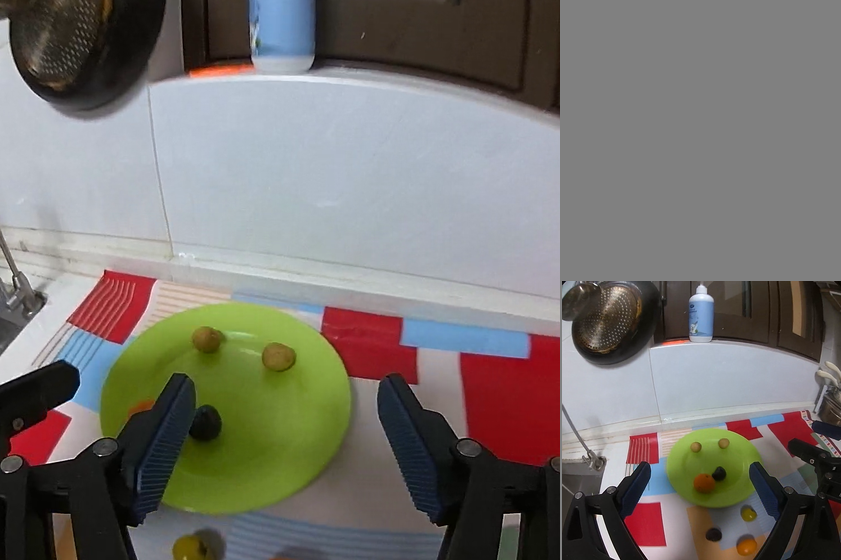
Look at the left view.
Prompt: Depth of the green plate @ [281, 449] from the viewer?
(a) 12.6 centimeters (b) 24.5 centimeters
Response: (b) 24.5 centimeters

Prompt: If you stretched a string from the green plate @ [281, 449] straight to the spot at [191, 287], how long would it be?
(a) 21.7 centimeters (b) 46.7 centimeters (c) 217.6 centimeters (d) 100.9 centimeters
Response: (a) 21.7 centimeters

Prompt: For this image, determine the depth of the dark plum @ [205, 422].
(a) 131.1 centimeters (b) 75.0 centimeters (c) 42.9 centimeters (d) 24.6 centimeters
Response: (d) 24.6 centimeters

